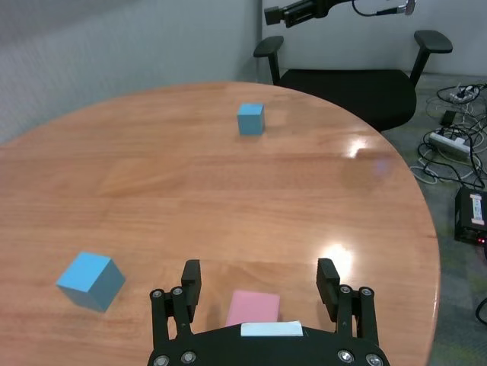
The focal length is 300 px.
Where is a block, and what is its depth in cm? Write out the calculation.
Location: (92, 281)
Opposite edges: (75, 303), (110, 259)
Apparent size = sqrt((110 - 75)**2 + (303 - 259)**2) = 56 px
Physical size ~ 4.3 cm
Depth = focal length * physical size / apparent size = 300 * 4.3 / 56 = 23.0 cm
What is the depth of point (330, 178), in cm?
31.2
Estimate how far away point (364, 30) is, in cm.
120.4
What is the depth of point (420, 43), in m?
1.052
